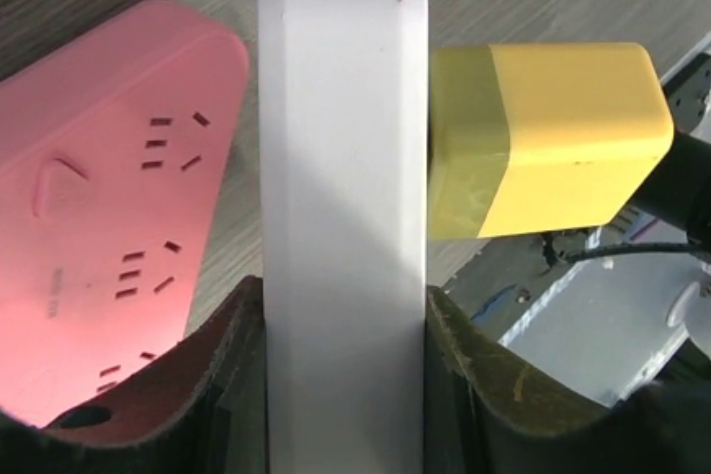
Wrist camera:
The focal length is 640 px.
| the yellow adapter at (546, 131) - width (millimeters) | 47 |
